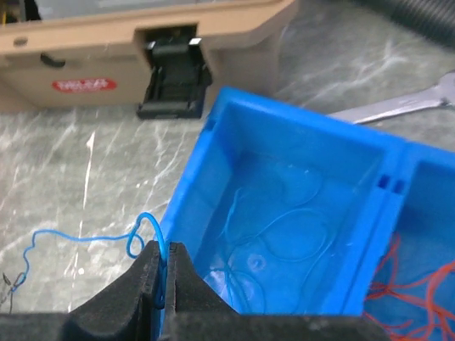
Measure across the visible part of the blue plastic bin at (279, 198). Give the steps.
Actual size ≈ 16.0 cm
Edge pixels: (179, 184), (385, 244)
Apparent size = √((385 − 179)² + (244 − 184)²) = 215 px
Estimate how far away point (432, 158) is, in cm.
26.2
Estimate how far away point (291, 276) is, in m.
0.372
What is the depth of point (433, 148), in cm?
26.3
